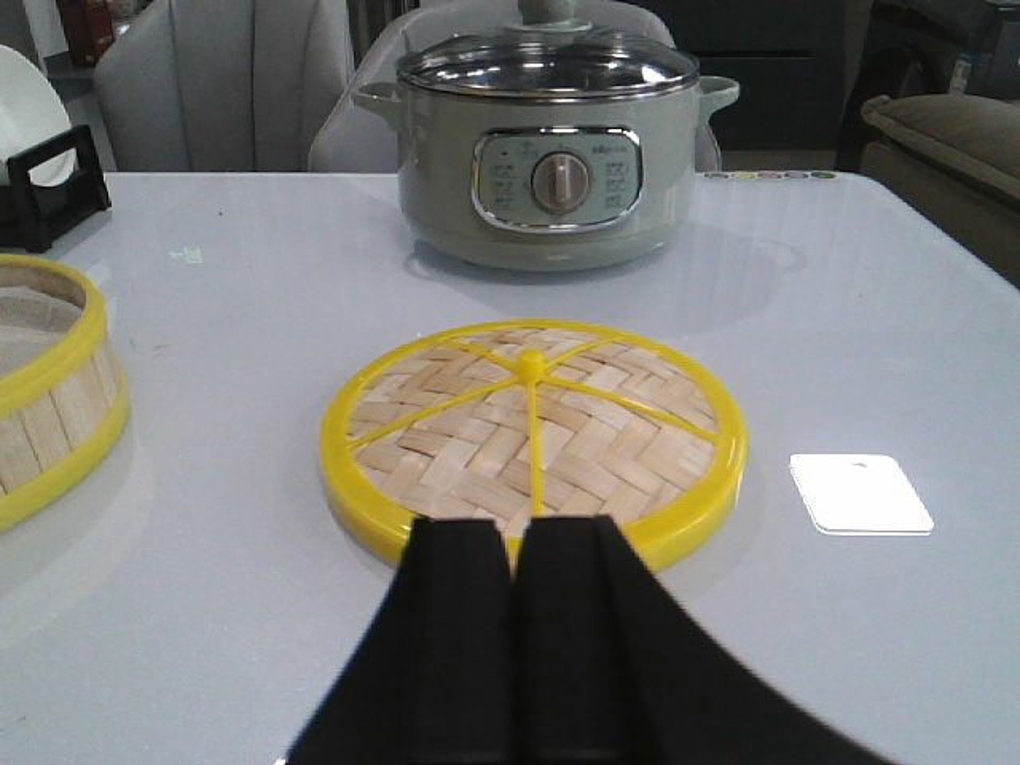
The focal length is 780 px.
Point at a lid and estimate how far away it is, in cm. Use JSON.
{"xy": [507, 423], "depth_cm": 38.1}
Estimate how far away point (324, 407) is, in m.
0.46
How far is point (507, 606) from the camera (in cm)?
9.4
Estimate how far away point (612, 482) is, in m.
0.36
